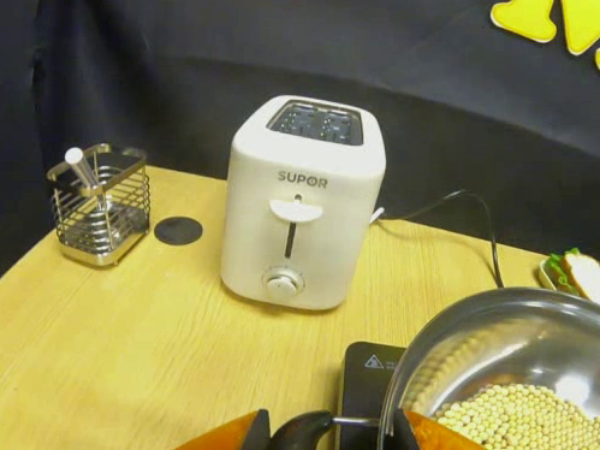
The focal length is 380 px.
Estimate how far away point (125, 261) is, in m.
0.32
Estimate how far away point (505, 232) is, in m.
0.63
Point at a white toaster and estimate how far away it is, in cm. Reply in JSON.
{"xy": [309, 159], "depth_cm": 24.9}
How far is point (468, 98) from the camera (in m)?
0.50
